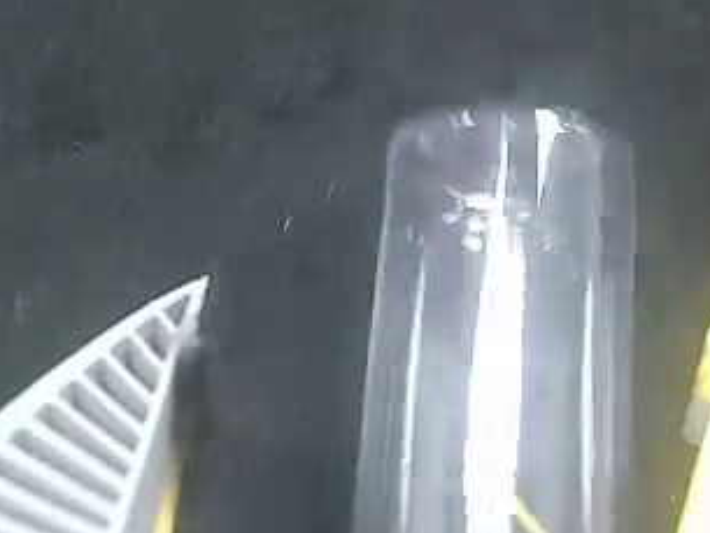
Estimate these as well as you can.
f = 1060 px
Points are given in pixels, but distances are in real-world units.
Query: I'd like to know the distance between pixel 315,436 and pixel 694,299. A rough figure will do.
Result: 8 cm
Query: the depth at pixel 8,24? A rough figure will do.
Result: 20 cm
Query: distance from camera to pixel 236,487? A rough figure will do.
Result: 18 cm
